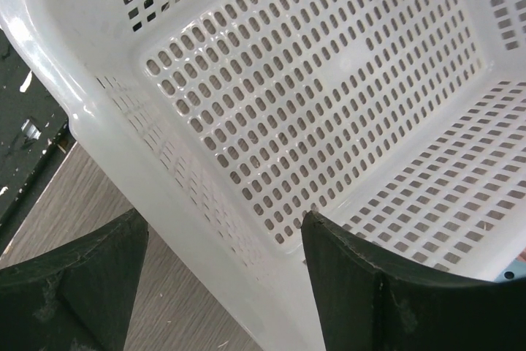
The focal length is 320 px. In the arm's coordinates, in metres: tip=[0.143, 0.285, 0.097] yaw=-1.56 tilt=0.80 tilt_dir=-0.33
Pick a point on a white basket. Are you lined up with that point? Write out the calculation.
White basket: at (262, 110)
Going straight down, the gripper lands at: (185, 190)
Gap right in the image ≈ 0.059 m
Gap up in the image ≈ 0.058 m
Image right, in the arm's axes = (cos(yaw), sin(yaw)) = (cos(-1.56), sin(-1.56)) = (0.011, -1.000)
Image up, in the arm's axes = (-sin(yaw), cos(yaw)) = (1.000, 0.011)
Move = gap right · image right + gap up · image up = 0.059 · (0.011, -1.000) + 0.058 · (1.000, 0.011) = (0.059, -0.058) m
Target = tip + move = (0.143, 0.285) + (0.059, -0.058) = (0.202, 0.227) m
Length of the move = √(0.059² + (-0.058)²) = 0.083 m
Lined up (within 0.02 m)? 0.083 ≥ 0.02, so no
